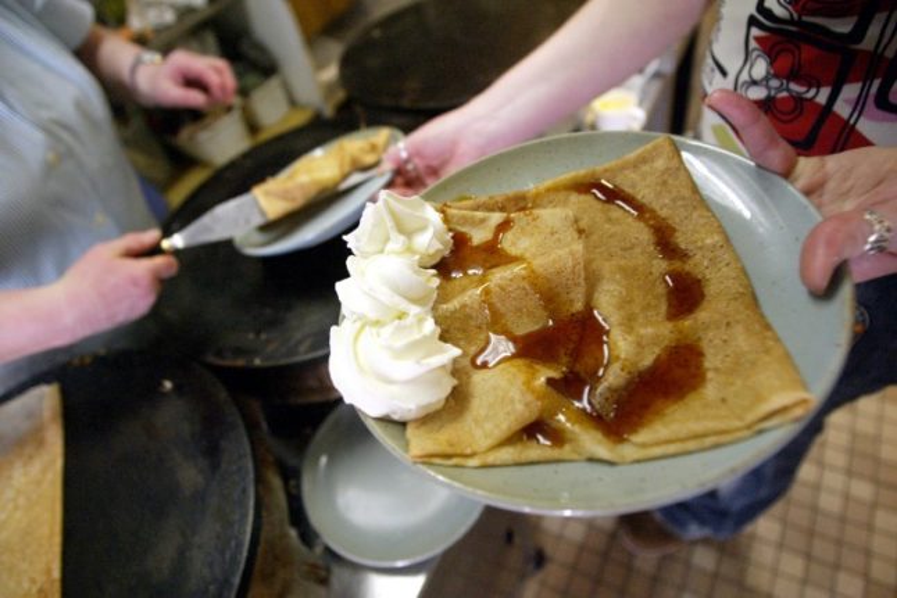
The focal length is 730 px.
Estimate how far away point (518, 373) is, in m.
0.383
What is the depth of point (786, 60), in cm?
46.6
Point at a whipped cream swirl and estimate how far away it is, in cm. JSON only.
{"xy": [392, 314], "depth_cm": 39.8}
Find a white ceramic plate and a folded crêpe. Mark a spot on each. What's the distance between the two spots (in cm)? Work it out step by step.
White ceramic plate: pixel (776, 290), depth ~ 38.9 cm
Folded crêpe: pixel (600, 323), depth ~ 40.5 cm
Offset across the image ~ 9.2 cm
Depth offset = 40.5 - 38.9 = 1.6 cm
Total distance = sqrt(offset across the image**2 + depth offset**2) = sqrt(9.2**2 + 1.6**2) = 9.3 cm
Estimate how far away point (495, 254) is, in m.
0.446
